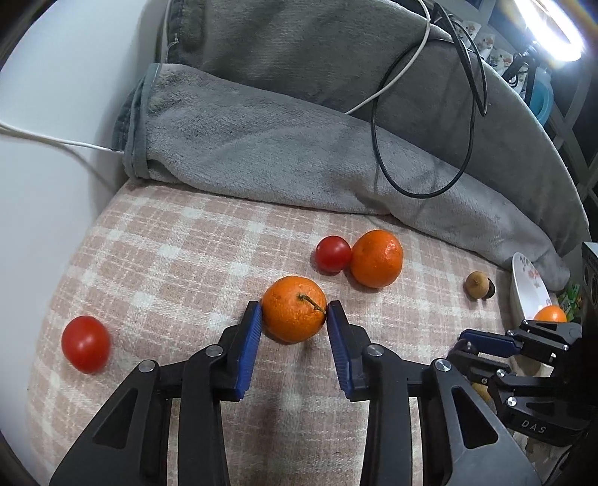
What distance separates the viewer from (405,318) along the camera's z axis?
0.152 m

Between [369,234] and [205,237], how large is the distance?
0.374ft

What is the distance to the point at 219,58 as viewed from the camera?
145mm

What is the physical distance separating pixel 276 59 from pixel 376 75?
89mm

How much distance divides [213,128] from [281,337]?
159mm

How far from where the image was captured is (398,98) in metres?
0.164

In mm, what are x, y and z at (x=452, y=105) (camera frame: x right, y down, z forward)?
(155, -140, 152)

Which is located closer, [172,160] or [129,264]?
[129,264]

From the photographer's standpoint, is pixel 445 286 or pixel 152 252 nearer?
pixel 152 252

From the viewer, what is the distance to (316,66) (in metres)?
0.154

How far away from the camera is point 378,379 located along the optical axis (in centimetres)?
6.2

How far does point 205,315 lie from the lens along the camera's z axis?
0.121m

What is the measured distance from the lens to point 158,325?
109 millimetres

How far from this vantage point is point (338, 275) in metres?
0.160

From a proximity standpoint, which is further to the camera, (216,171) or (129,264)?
(216,171)

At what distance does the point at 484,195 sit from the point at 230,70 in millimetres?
296

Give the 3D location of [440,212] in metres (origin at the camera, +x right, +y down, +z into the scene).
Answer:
(0.146, -0.036, 0.195)
